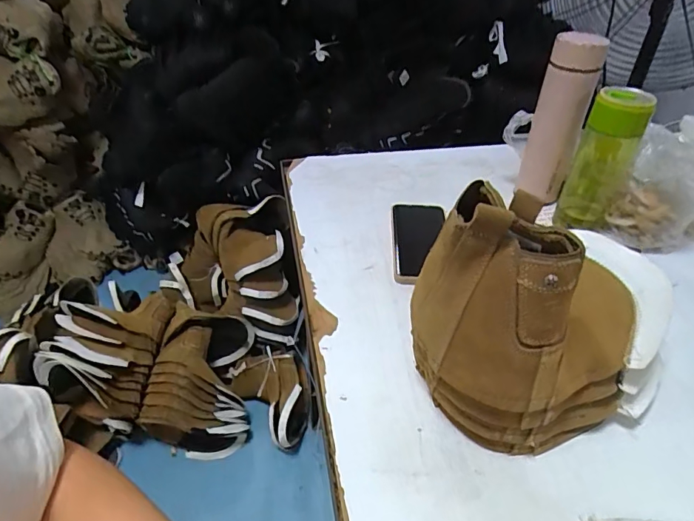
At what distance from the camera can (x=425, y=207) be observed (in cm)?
67.7

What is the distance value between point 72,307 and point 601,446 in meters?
1.193

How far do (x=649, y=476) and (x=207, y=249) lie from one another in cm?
135.4

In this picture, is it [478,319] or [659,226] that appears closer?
[478,319]

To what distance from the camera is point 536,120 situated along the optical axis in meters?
0.665

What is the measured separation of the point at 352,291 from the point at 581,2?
1.106 m

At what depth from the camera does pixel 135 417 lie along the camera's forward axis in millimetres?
1132

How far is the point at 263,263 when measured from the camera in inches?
49.39

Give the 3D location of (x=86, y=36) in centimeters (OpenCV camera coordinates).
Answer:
(-103.2, -88.8, 180.4)

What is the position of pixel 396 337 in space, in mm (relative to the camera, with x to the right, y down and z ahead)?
(52, 82, 484)

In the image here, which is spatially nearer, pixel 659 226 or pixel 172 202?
pixel 659 226

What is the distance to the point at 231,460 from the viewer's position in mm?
1221

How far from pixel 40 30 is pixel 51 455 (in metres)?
1.664

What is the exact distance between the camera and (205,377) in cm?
116.1

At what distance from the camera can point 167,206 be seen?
1693 millimetres

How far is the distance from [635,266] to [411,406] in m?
0.262

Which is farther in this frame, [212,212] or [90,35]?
[90,35]

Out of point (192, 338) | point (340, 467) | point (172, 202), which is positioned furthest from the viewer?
point (172, 202)

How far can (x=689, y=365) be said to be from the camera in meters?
0.461

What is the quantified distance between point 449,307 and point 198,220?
4.217ft

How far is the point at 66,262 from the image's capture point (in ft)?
5.755

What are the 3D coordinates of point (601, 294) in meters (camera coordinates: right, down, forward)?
(0.247, 0.033, 0.442)

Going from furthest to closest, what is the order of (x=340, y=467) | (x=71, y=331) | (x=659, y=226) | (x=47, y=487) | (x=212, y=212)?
(x=212, y=212), (x=71, y=331), (x=659, y=226), (x=340, y=467), (x=47, y=487)
